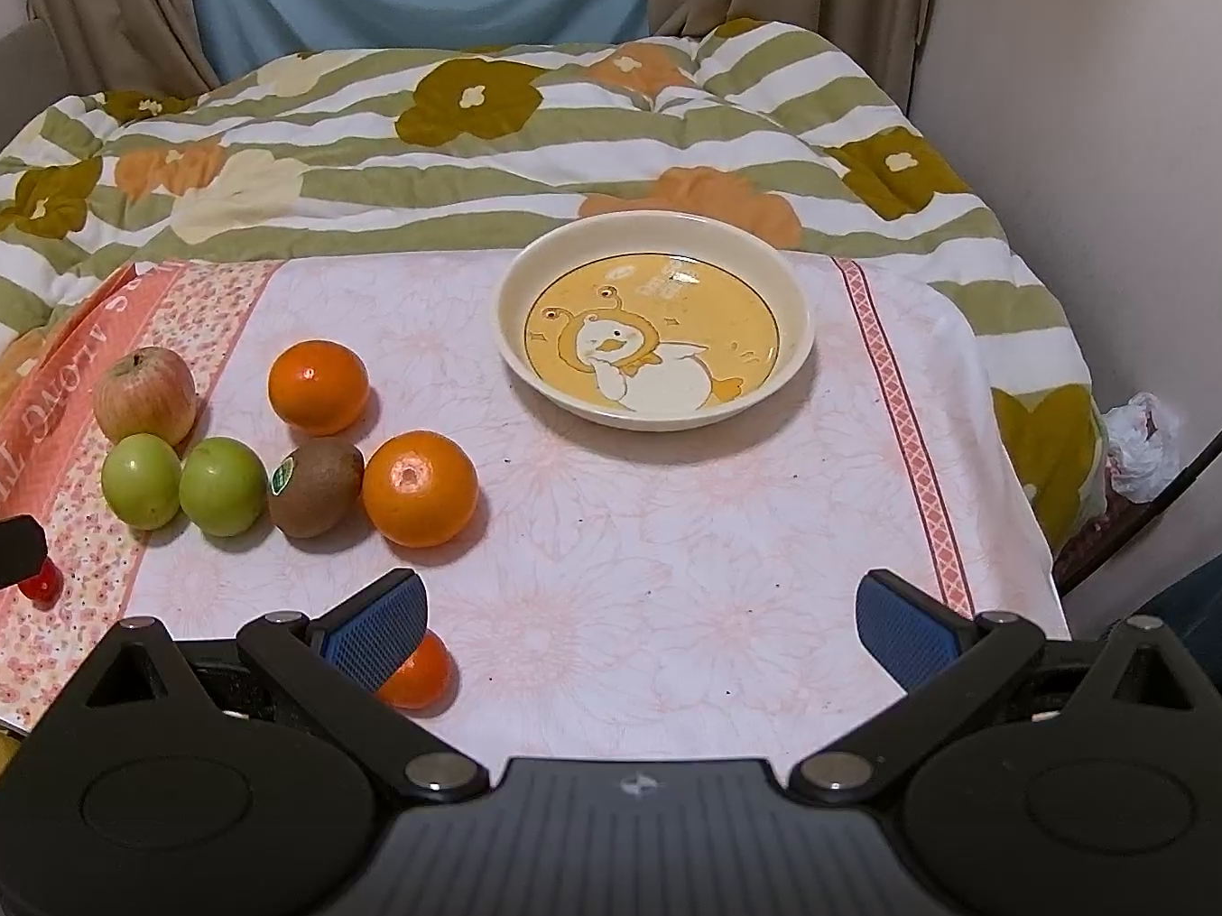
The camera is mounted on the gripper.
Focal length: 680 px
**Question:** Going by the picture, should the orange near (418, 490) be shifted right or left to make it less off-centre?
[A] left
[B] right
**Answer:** [B]

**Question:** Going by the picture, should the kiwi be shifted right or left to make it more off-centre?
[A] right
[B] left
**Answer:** [B]

